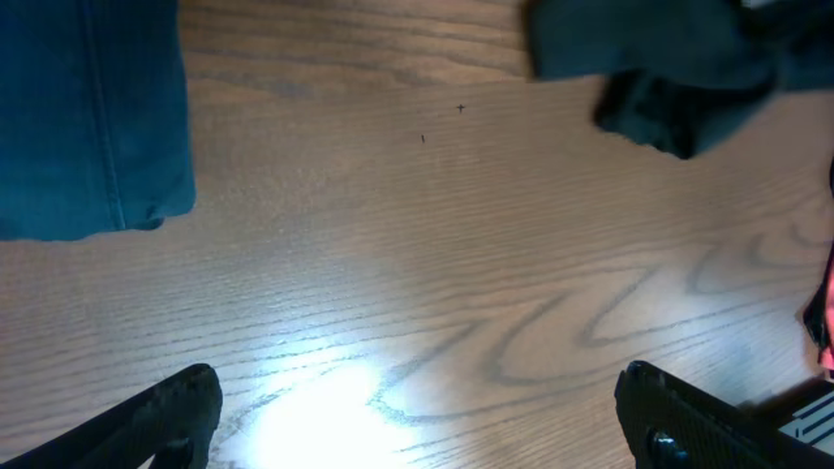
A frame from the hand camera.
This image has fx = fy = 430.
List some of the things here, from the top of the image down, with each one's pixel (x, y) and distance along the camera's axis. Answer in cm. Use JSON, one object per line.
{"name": "dark green cloth", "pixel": [686, 74], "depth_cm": 37.0}
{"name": "dark teal folded cloth", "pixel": [94, 132], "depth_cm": 16.9}

